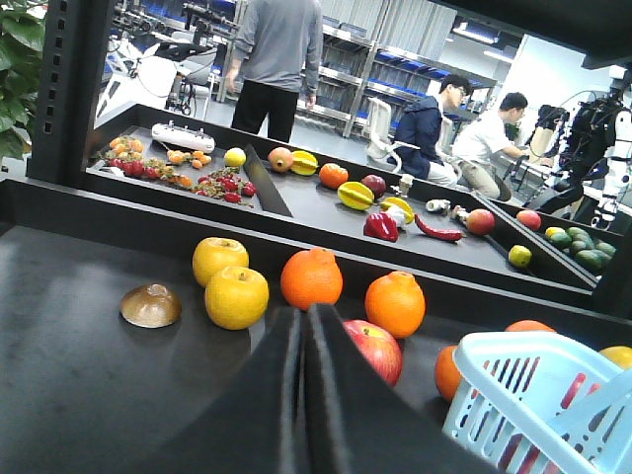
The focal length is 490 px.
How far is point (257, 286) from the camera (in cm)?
63.1
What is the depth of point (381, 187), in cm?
146.5
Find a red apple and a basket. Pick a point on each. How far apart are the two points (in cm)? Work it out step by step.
Red apple: pixel (372, 348), depth ≈ 54.8 cm
Basket: pixel (513, 396), depth ≈ 39.4 cm
Difference across the image ≈ 9.0 cm
Depth difference = 54.8 − 39.4 = 15.4 cm
Straight-line distance = √(difference across the image² + depth difference²) = √(9.0² + 15.4²) = 17.8 cm
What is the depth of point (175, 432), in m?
0.45
